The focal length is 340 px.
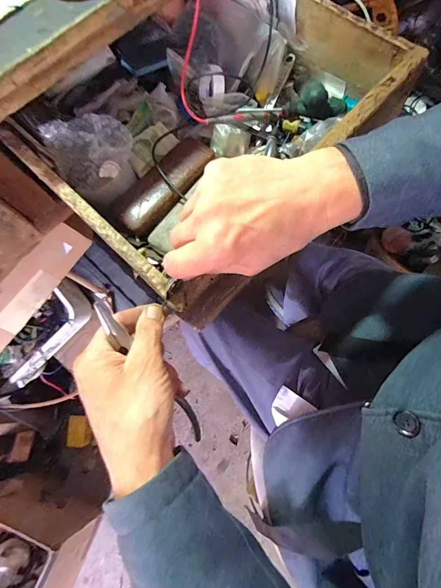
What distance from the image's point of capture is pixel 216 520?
24.9cm

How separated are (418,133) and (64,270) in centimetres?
65.1

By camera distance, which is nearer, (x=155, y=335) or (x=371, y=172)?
(x=371, y=172)

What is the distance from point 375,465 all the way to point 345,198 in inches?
9.27

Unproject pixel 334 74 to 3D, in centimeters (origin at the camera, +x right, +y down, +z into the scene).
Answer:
(15.8, -30.5, 44.9)

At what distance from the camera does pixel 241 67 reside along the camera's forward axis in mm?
424

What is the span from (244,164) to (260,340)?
0.311 m

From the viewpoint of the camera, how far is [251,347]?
49.4cm

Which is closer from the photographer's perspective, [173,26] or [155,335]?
[155,335]

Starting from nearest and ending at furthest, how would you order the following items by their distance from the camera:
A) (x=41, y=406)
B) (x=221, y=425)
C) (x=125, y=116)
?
(x=125, y=116) → (x=41, y=406) → (x=221, y=425)

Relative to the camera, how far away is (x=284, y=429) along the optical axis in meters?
0.439

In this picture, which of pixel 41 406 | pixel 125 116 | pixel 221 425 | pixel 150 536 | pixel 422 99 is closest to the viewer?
pixel 150 536

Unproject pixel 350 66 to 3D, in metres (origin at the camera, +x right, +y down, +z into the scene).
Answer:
(0.171, -0.299, 0.424)

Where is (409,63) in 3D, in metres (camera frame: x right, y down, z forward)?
(0.208, -0.253, 0.350)

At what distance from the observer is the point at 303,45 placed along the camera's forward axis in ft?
1.429

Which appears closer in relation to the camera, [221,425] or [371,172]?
[371,172]

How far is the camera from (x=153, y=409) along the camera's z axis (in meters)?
0.247

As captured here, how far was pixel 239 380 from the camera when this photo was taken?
19.76 inches

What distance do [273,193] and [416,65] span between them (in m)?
0.277

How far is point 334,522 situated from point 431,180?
362mm

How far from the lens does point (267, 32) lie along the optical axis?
15.86 inches

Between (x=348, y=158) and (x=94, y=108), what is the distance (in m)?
0.331

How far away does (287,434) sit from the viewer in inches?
17.04
